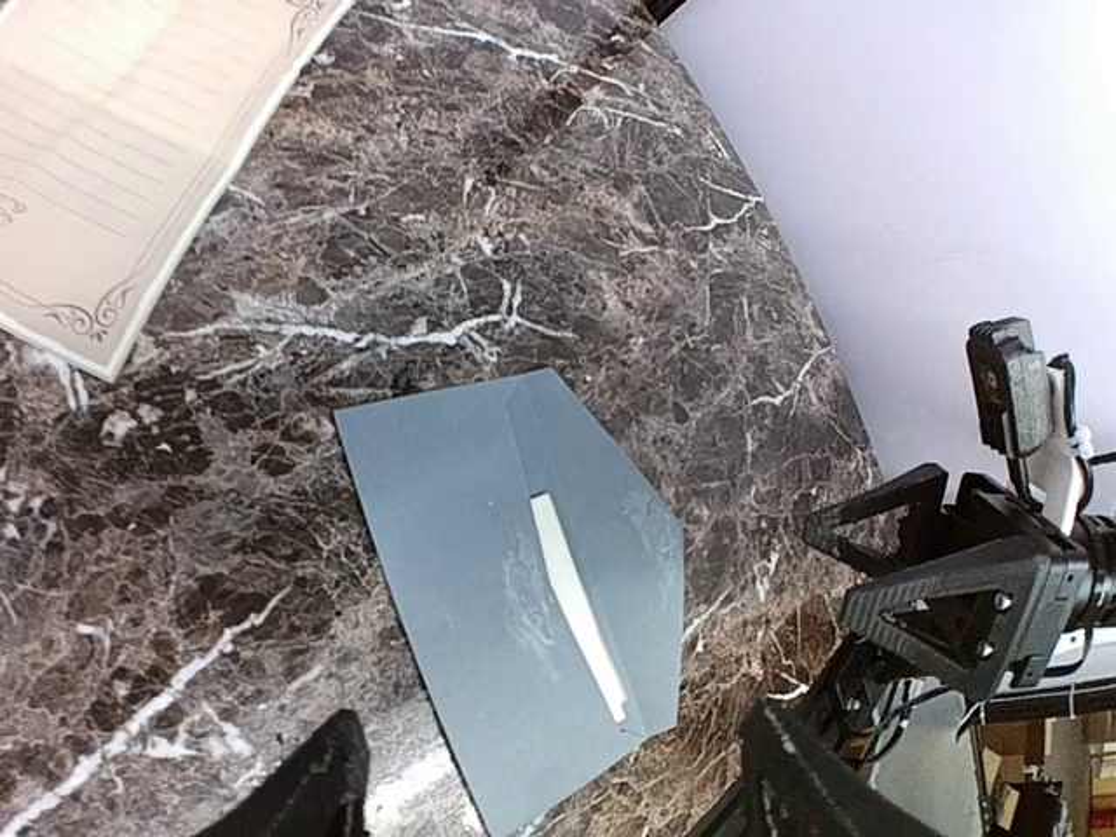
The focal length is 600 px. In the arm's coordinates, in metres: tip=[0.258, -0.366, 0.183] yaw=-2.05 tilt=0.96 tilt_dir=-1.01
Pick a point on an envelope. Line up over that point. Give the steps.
Envelope: pixel (529, 548)
Going straight down, the gripper lands at: (315, 674)
Error right in the image ≈ 0.104 m
Error up in the image ≈ 0.064 m
Image right, in the arm's axes = (cos(yaw), sin(yaw)) = (cos(-2.05), sin(-2.05)) = (-0.461, -0.887)
Image up, in the arm's axes = (-sin(yaw), cos(yaw)) = (0.887, -0.461)
Move = error right * image right + error up * image up = 0.104 * (-0.461, -0.887) + 0.064 * (0.887, -0.461) = (0.009, -0.122) m
Target = tip + move = (0.258, -0.366) + (0.009, -0.122) = (0.267, -0.488) m
Length of the move = sqrt(0.009^2 + (-0.122)^2) = 0.122 m
Lined up before the move (within 0.02 m)? 0.122 >= 0.02, so no
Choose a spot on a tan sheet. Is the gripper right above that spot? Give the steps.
Tan sheet: pixel (136, 103)
Going straight down, the gripper lands at: (315, 674)
Error right in the image ≈ -0.144 m
Error up in the image ≈ 0.254 m
Image right, in the arm's axes = (cos(yaw), sin(yaw)) = (cos(-2.05), sin(-2.05)) = (-0.461, -0.887)
Image up, in the arm's axes = (-sin(yaw), cos(yaw)) = (0.887, -0.461)
Move = error right * image right + error up * image up = -0.144 * (-0.461, -0.887) + 0.254 * (0.887, -0.461) = (0.292, 0.011) m
Target = tip + move = (0.258, -0.366) + (0.292, 0.011) = (0.550, -0.355) m
Length of the move = sqrt(0.292^2 + 0.011^2) = 0.292 m
Lined up (within 0.02 m)? 0.292 >= 0.02, so no
